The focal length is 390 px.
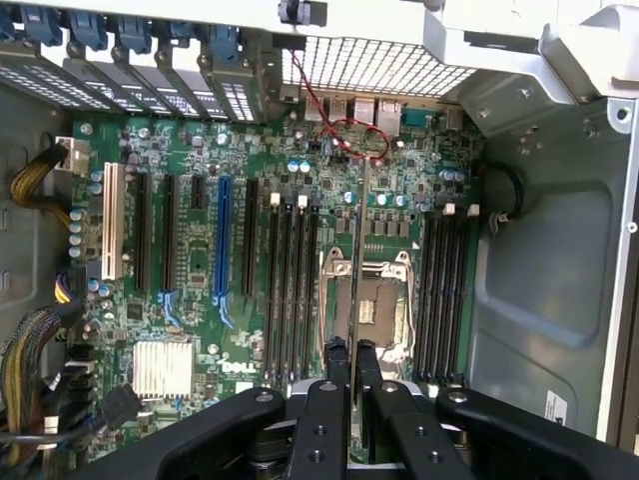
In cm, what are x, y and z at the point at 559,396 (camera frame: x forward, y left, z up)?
(22.1, -13.7, -8.6)

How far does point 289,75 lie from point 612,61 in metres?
0.170

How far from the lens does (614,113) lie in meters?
0.174

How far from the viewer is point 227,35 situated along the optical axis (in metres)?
0.177

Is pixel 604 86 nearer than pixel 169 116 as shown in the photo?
Yes

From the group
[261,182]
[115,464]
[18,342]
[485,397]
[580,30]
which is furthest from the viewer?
[261,182]

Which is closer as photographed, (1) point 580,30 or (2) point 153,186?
(1) point 580,30

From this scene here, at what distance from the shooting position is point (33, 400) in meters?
0.230

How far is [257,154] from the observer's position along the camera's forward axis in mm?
305

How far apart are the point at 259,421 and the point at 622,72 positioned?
0.205 meters

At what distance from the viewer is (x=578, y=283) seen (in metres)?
0.206

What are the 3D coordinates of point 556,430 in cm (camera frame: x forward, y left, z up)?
(8.6, -5.3, -4.1)

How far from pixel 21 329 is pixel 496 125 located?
12.20 inches

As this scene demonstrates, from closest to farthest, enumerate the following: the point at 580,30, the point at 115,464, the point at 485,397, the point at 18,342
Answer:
the point at 115,464, the point at 485,397, the point at 580,30, the point at 18,342

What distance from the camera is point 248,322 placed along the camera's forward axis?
314mm

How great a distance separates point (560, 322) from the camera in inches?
8.68

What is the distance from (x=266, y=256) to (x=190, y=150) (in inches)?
3.93

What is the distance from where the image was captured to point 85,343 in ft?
0.994

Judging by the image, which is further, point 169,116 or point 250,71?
point 169,116

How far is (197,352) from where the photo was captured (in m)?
0.312

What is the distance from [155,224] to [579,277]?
0.282 metres

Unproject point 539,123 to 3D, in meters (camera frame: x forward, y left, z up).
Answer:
(0.220, -0.125, 0.068)

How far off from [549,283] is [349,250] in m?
0.142
